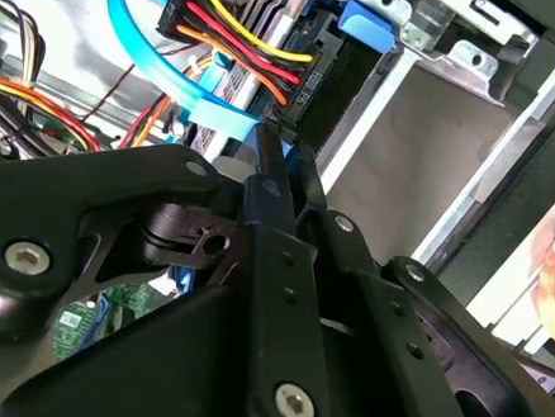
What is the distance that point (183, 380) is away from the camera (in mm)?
69

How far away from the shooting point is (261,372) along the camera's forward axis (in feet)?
0.22

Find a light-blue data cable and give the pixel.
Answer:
(140,48)

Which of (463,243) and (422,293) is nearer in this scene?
(422,293)

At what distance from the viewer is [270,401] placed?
64 mm

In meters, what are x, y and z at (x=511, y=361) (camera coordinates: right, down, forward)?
(0.046, 0.031, 0.104)

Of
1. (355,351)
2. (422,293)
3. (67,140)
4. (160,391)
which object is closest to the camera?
(160,391)

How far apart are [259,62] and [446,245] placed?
0.09 meters

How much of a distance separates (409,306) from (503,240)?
0.09m

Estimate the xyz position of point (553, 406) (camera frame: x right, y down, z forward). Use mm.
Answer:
(50, 36, 95)

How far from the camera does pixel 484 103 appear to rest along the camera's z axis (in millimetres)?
200

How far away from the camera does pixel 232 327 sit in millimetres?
81

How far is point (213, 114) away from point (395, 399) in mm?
109

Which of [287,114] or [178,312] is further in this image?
[287,114]

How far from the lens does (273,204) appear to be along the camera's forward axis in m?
0.11

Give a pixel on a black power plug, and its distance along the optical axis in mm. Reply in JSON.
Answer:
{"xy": [317, 85], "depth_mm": 155}

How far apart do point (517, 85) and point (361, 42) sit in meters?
0.05

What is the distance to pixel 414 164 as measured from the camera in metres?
0.24

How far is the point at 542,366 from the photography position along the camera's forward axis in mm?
461
